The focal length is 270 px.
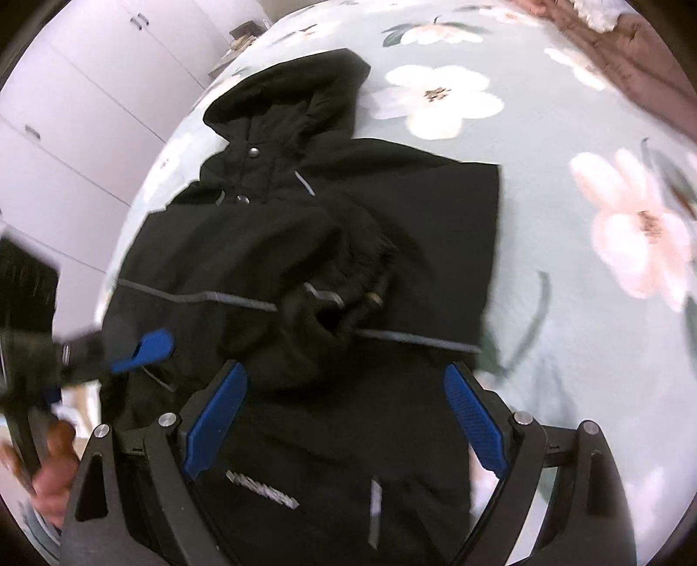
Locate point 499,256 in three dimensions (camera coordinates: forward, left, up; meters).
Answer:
(0.189, -0.122, 0.028)

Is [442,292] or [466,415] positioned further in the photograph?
[442,292]

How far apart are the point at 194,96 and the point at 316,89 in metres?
1.708

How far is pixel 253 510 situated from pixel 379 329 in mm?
190

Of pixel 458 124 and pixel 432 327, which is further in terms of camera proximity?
pixel 458 124

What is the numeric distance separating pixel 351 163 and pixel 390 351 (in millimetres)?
179

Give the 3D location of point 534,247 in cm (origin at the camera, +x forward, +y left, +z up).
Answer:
(17.9, -15.3, 3.6)

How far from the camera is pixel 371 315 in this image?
181 mm

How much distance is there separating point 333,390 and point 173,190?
0.504 m

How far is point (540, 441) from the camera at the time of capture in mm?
54

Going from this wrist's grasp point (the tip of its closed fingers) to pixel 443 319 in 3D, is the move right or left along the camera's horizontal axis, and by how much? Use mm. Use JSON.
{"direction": "right", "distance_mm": 60}

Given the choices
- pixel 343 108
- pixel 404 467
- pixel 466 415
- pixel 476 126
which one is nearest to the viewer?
pixel 466 415

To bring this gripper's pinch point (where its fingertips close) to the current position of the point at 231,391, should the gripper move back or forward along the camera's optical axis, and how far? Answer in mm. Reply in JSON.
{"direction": "back", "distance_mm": 38}

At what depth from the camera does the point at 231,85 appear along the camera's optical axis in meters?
0.569

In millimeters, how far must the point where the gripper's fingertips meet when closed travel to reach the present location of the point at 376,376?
52

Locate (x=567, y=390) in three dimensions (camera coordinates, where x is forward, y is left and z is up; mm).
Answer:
(138, -163, -73)

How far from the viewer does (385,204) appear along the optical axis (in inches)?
8.03

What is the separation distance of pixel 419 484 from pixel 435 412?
54 mm

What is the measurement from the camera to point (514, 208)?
19.3 cm

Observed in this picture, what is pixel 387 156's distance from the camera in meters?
0.234

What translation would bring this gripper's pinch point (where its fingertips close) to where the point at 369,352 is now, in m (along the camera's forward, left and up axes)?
(0.049, -0.014, -0.005)

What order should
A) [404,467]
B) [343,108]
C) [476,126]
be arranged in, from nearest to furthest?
[404,467], [476,126], [343,108]

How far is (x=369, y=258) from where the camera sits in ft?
0.576

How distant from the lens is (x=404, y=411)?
162mm

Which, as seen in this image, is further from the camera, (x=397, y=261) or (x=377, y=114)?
(x=377, y=114)

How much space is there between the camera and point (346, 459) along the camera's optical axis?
161 millimetres

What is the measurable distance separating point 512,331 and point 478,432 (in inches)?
4.87
